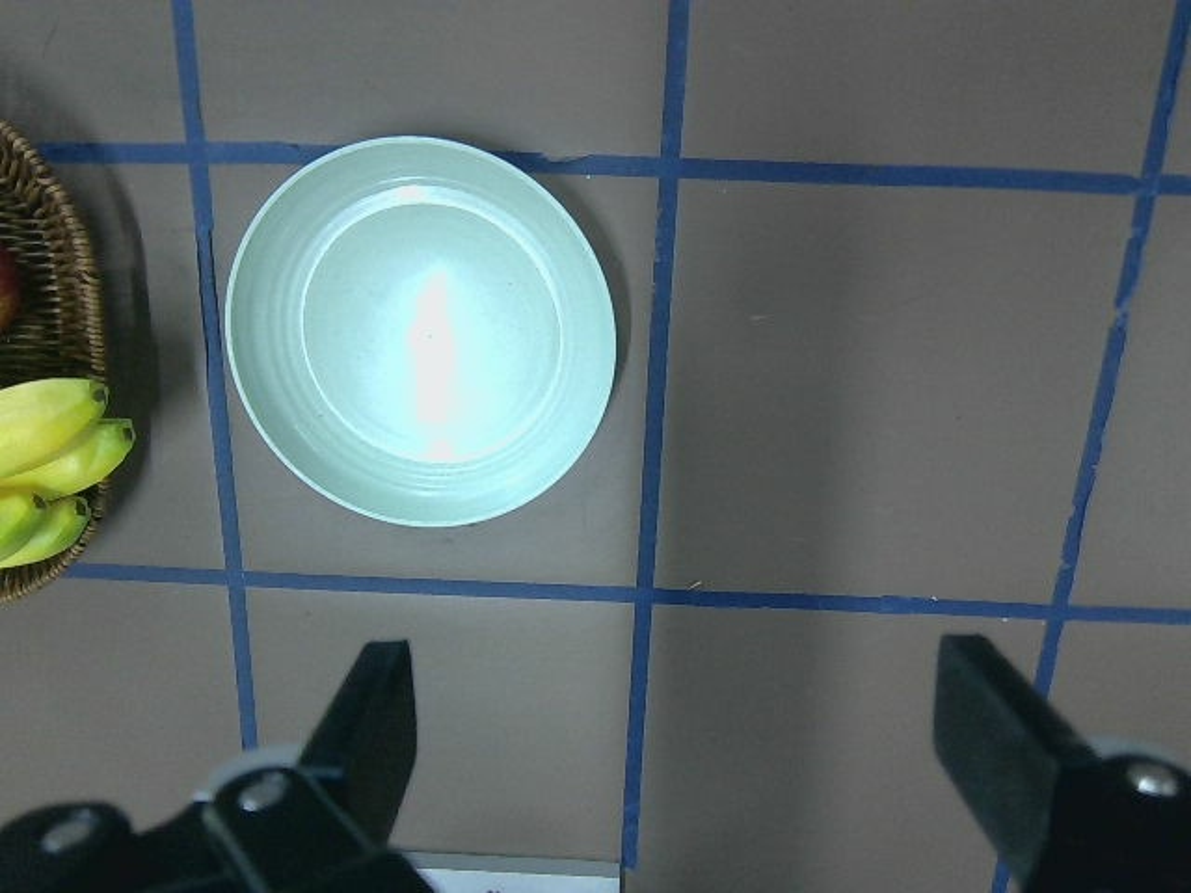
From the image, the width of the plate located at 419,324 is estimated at 7.7 inches.
